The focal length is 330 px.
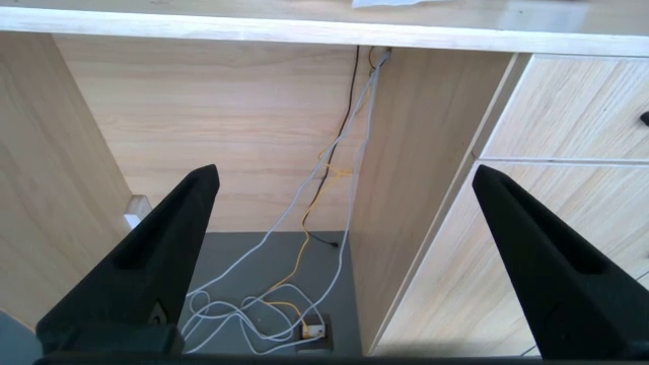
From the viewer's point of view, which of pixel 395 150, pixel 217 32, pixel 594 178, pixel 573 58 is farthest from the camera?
pixel 395 150

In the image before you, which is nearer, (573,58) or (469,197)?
(573,58)

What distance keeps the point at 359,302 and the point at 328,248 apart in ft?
0.779

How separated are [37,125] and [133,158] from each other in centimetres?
29.6

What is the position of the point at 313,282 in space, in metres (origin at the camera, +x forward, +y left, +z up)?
(1.161, 0.043, -0.306)

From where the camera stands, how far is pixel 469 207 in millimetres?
462

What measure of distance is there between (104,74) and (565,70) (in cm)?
92.4

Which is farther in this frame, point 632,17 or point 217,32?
point 632,17

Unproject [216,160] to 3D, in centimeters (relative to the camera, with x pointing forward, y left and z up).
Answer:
(103.2, 33.3, 9.5)

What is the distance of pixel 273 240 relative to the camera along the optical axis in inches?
49.31

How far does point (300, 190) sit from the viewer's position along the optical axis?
1133 mm

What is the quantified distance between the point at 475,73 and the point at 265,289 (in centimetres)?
95.6

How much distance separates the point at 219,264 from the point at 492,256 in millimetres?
916

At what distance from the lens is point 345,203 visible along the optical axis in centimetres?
118.3

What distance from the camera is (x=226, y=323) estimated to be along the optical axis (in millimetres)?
1072

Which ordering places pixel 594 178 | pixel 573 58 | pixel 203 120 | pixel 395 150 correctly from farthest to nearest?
pixel 203 120 → pixel 395 150 → pixel 594 178 → pixel 573 58

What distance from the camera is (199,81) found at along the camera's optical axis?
842 millimetres

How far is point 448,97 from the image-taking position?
46.6 centimetres

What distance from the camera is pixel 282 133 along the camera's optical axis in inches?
37.92

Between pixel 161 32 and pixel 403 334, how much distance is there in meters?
0.767

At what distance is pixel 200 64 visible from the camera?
812mm

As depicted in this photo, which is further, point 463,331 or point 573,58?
point 463,331

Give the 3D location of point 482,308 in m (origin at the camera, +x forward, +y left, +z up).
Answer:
(0.710, -0.322, -0.241)
